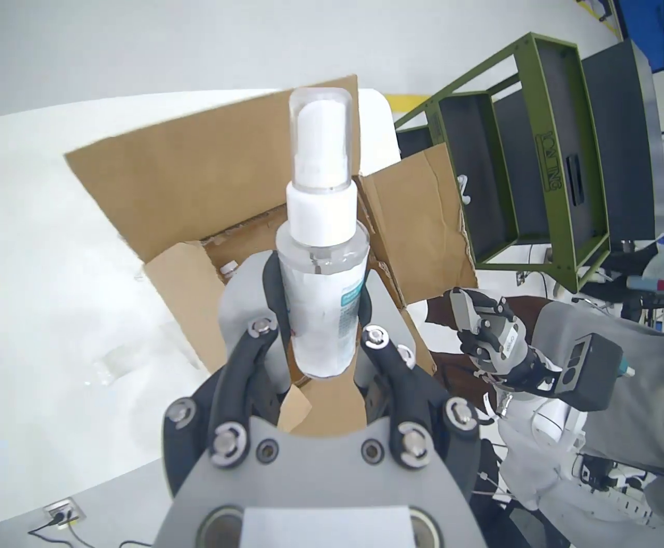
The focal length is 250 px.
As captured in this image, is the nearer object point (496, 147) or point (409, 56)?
point (496, 147)

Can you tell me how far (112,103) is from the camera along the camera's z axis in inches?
14.11

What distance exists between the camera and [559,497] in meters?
0.388

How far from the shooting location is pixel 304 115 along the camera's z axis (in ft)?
0.236

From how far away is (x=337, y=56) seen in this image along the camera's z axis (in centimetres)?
119.4

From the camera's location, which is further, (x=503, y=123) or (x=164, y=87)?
(x=503, y=123)

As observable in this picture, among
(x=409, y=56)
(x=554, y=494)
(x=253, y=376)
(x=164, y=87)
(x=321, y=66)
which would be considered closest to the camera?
(x=253, y=376)

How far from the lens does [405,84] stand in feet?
4.548

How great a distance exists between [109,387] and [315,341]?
0.453 metres

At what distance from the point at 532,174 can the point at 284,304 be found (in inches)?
52.43

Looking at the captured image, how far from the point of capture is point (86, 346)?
36.6 cm

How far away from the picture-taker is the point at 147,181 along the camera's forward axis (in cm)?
22.2

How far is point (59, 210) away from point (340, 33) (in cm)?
150.1

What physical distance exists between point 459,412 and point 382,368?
0.081ft

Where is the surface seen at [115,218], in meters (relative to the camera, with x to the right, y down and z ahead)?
(-0.196, -0.054, 0.225)

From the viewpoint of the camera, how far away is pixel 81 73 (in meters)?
0.768

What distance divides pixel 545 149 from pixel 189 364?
3.299 ft

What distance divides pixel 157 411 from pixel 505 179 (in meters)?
1.421

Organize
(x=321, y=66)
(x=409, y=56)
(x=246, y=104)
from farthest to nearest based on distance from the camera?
(x=409, y=56), (x=321, y=66), (x=246, y=104)

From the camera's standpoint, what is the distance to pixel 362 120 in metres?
0.548

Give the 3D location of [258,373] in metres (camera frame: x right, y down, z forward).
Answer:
(-0.022, 0.033, 0.084)

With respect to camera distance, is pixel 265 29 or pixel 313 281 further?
pixel 265 29

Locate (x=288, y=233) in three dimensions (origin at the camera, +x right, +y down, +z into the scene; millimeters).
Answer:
(-14, -17, 101)
